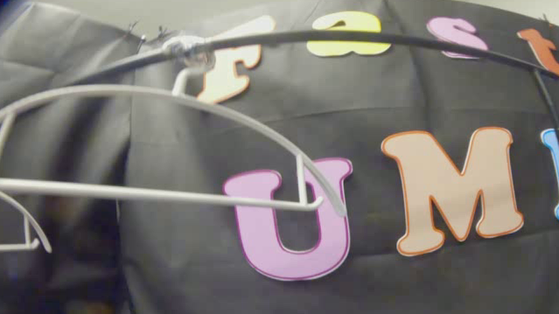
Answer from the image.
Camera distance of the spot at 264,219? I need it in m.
0.607 m
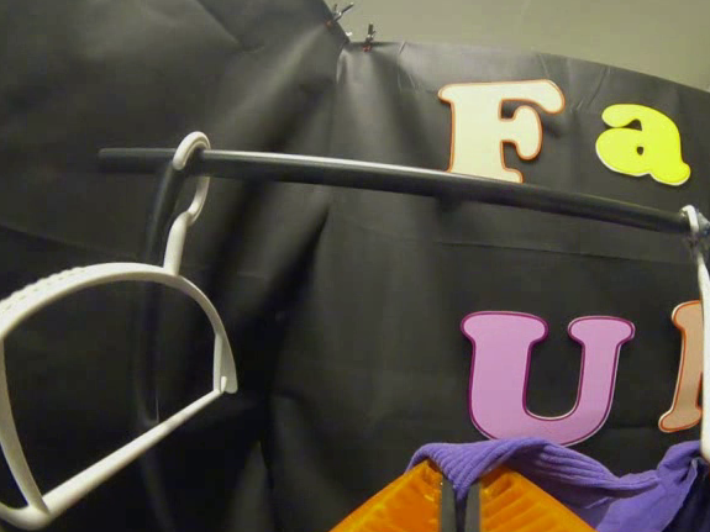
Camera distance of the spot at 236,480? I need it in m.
0.546 m
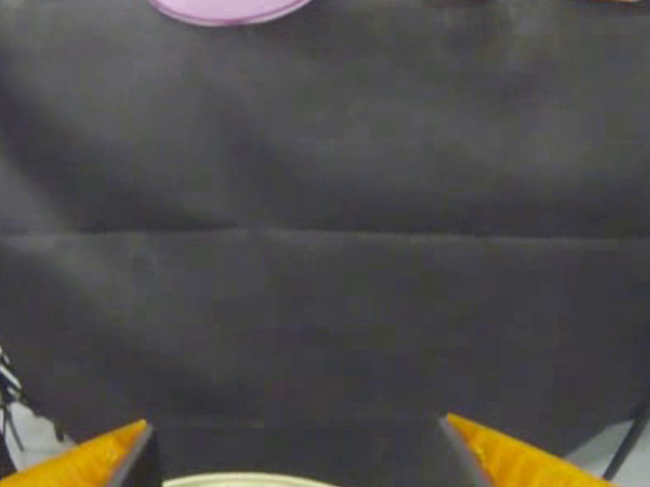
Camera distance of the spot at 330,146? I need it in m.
0.637 m
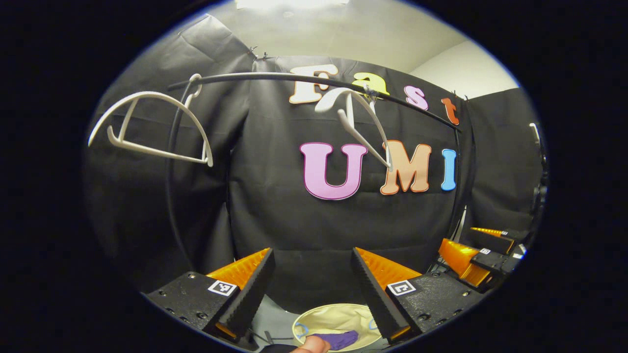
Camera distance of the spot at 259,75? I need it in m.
0.213 m
